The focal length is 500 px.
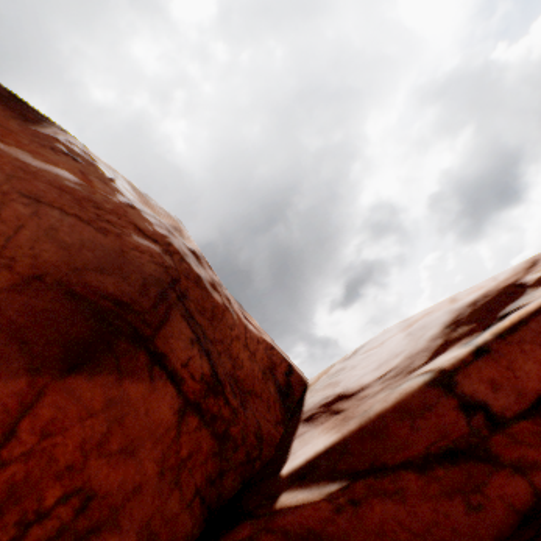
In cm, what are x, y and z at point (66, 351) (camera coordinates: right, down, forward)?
(-228, 93, 554)

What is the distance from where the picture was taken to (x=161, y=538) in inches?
222

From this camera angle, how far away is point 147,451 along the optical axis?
578 cm

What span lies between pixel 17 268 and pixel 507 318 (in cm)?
651

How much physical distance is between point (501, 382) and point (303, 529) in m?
3.25

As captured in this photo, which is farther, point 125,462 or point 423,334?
point 423,334

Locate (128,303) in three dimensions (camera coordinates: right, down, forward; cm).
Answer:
(-182, 46, 646)

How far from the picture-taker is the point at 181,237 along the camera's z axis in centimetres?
951

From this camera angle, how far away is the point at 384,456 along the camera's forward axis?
245 inches

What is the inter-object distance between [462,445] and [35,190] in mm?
6441

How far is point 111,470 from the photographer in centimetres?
526

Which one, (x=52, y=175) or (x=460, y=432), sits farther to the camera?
(x=52, y=175)

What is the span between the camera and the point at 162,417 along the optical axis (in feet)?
20.2

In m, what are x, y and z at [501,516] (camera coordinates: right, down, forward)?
(2.63, 2.80, 5.23)

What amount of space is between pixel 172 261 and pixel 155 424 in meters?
2.67

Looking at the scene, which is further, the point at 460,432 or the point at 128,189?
the point at 128,189

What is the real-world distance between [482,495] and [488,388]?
1472mm

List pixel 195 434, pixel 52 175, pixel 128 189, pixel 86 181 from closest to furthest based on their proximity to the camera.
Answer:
pixel 195 434, pixel 52 175, pixel 86 181, pixel 128 189

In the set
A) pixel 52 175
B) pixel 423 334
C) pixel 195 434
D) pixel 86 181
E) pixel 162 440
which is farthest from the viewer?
pixel 423 334

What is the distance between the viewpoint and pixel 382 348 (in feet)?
31.7

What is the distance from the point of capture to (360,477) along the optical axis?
19.2ft

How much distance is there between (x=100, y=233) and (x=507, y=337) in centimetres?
579

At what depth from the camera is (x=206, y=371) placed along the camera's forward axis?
23.8ft
